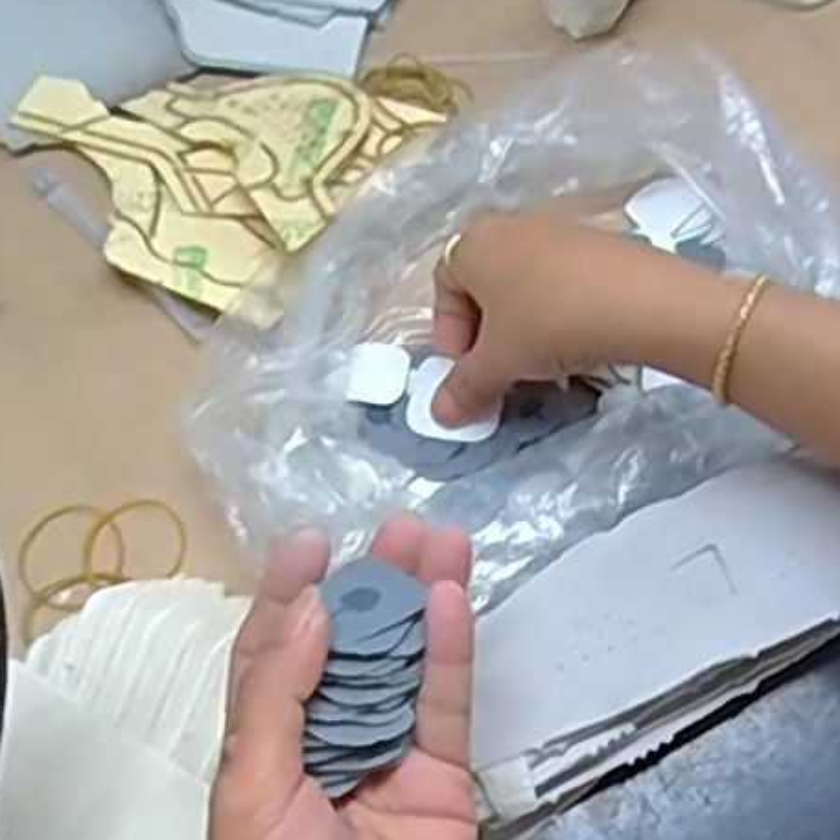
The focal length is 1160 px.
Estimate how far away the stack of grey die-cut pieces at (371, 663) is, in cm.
32.2
